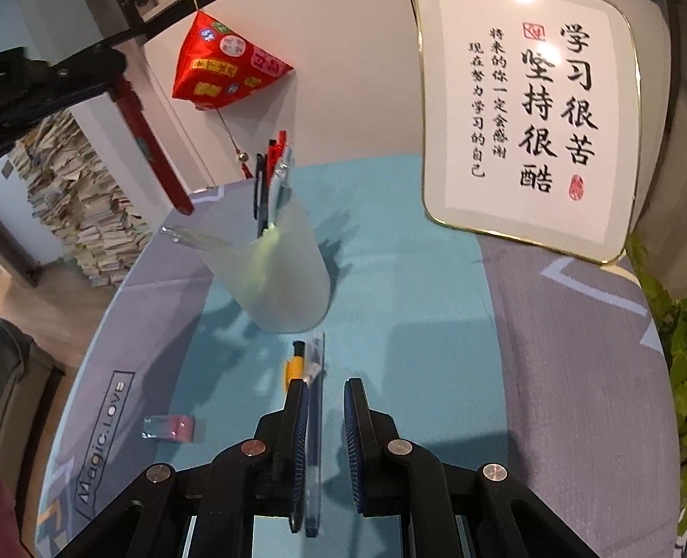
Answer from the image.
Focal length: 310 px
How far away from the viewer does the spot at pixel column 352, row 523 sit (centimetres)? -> As far as I can tell, the spot at pixel column 352, row 523 is 13.6 cm from the camera.
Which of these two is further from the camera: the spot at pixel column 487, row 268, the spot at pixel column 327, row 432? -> Given the spot at pixel column 487, row 268 and the spot at pixel column 327, row 432, the farther one from the lens is the spot at pixel column 487, row 268.
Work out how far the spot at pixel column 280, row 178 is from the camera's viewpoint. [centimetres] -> The camera's distance to the spot at pixel column 280, row 178 comes out to 16.5 cm.
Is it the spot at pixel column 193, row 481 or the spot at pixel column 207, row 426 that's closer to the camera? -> Looking at the spot at pixel column 193, row 481 and the spot at pixel column 207, row 426, what sits nearer the lens is the spot at pixel column 193, row 481.
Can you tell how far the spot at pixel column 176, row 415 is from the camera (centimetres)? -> In this image, the depth of the spot at pixel column 176, row 415 is roughly 19.6 cm.
